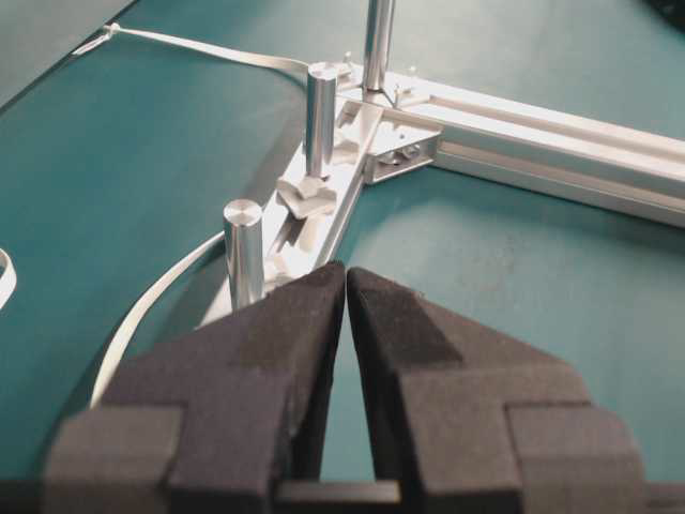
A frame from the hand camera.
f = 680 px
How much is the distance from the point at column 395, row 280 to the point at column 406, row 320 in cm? I'd say 19.1 cm.
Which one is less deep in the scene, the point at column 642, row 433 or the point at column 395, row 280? Looks like the point at column 642, row 433.
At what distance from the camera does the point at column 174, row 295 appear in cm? The point at column 174, row 295 sits about 29.2 cm away.
